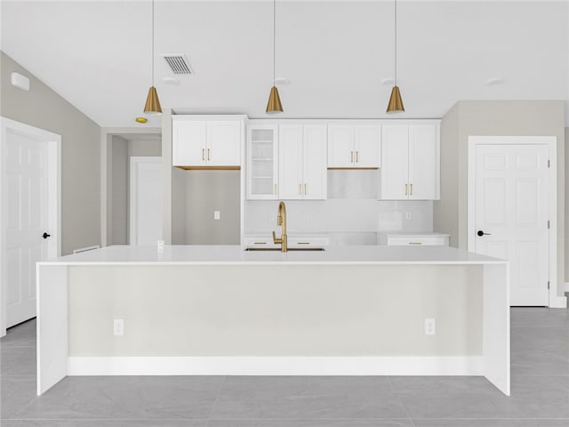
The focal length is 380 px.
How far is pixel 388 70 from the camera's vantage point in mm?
3891

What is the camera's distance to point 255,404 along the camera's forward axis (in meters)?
2.28

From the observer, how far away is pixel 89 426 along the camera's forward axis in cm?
205

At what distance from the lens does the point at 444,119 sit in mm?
4812

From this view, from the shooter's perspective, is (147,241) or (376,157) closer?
(376,157)

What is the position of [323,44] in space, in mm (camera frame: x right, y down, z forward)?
(353, -1546, 3506)

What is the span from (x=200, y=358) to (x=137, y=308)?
0.56m

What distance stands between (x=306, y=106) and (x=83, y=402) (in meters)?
3.68

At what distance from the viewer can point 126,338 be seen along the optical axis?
8.84 feet

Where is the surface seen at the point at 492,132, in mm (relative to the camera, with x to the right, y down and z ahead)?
(2415, -932, 4449)

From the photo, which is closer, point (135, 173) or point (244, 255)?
point (244, 255)

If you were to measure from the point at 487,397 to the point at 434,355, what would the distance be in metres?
0.41

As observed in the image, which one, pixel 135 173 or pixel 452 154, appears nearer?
pixel 452 154

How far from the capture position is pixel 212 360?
2689 mm

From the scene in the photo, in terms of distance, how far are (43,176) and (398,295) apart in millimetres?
3972

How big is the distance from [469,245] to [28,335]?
4667mm

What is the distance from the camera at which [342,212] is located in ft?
17.7

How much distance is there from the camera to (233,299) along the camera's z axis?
2.71 metres

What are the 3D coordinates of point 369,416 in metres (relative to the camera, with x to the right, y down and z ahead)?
(0.47, 1.13, 2.14)

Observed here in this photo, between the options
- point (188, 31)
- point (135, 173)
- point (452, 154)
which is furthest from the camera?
point (135, 173)

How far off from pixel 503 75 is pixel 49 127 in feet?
16.0

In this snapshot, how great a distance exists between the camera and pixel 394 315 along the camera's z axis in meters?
2.70

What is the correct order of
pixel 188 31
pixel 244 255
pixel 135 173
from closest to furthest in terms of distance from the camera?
pixel 244 255 < pixel 188 31 < pixel 135 173
